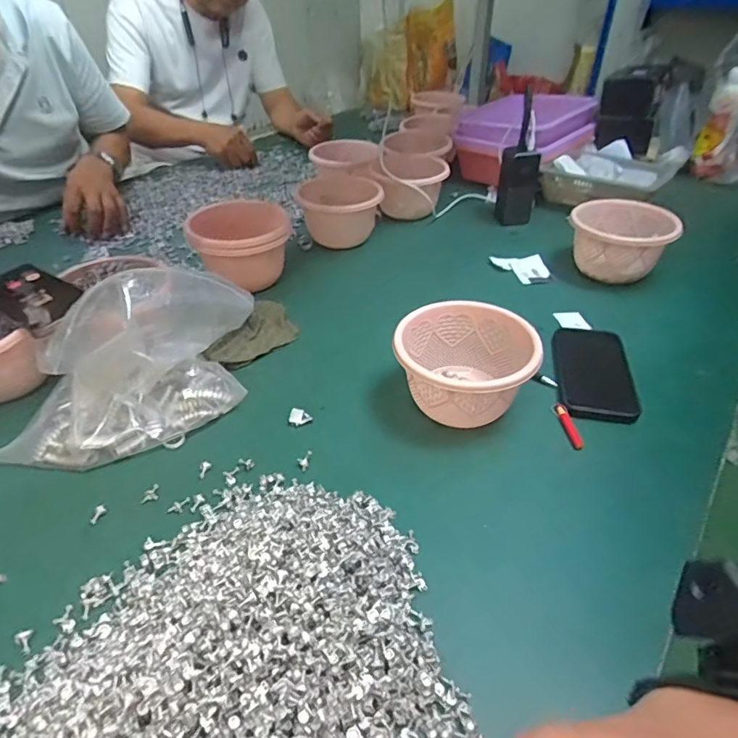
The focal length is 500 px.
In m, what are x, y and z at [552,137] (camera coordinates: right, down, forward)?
(0.337, -0.425, 0.926)

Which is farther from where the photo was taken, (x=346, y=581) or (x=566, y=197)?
(x=566, y=197)

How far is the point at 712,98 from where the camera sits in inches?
39.93

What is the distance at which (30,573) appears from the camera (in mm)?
421

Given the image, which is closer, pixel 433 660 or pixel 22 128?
pixel 433 660

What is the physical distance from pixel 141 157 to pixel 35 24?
0.66m

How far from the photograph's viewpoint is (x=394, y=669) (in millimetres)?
348

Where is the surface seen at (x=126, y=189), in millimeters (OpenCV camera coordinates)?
(-504, -373, 1048)

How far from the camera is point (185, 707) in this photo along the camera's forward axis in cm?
29.9

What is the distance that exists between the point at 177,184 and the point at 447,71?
183.3 cm

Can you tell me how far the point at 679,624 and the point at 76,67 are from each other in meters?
1.17

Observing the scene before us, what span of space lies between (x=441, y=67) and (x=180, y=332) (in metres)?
2.37

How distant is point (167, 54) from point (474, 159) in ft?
2.62

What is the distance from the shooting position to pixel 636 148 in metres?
1.04

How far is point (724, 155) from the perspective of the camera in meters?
1.03

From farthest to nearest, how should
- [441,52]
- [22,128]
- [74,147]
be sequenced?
[441,52]
[74,147]
[22,128]

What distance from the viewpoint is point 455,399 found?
0.49 metres

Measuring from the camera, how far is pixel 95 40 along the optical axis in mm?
1337

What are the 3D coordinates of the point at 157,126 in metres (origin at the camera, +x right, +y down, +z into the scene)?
(-0.480, -0.551, 1.146)

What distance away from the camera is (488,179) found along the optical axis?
1074 mm

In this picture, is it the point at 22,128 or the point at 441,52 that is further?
the point at 441,52

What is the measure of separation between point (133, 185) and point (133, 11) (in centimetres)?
44.7

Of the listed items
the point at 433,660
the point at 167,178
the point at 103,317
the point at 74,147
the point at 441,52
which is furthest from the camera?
the point at 441,52
